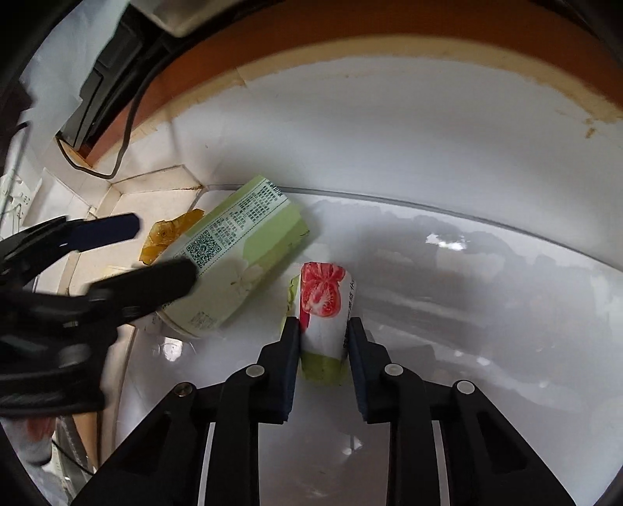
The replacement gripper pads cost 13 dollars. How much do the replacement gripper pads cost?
13 dollars

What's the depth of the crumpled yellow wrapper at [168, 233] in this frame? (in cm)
20.2

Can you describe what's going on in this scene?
A black gripper reaches over a glossy white surface, with its two fingers around a small white, red and green package. A larger pale green package and a crumpled amber wrapper lie to the left. A curved white wall with a brown band rises behind them, and a black cable hangs at the upper left.

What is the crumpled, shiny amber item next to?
It is next to the pale green package with a QR code printed on it.

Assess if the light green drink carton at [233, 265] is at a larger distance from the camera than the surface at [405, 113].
Yes.

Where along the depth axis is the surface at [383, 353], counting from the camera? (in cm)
9.2

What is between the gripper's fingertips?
A small white, red and green package

